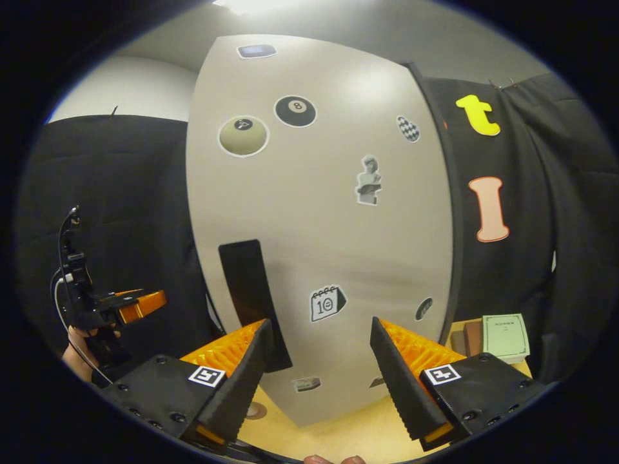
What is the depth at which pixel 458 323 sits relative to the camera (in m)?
0.60

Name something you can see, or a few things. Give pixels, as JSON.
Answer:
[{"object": "black handle", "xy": [248, 290]}]

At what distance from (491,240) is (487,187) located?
0.845 feet

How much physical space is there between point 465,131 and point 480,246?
0.59 metres

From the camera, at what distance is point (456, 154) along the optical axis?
651 millimetres

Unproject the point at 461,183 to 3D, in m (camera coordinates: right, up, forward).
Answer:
(0.620, 0.233, 0.657)

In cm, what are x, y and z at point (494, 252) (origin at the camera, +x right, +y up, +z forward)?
(78.9, -9.3, 61.9)

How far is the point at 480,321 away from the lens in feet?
1.61

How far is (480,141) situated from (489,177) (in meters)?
0.20

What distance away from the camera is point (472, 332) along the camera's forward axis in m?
0.47

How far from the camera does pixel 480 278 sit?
2.132 ft

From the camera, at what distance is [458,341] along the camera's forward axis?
49.0 cm

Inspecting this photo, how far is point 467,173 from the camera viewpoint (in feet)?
2.11

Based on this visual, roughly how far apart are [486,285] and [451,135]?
2.540ft

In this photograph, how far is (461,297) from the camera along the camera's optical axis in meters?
0.69
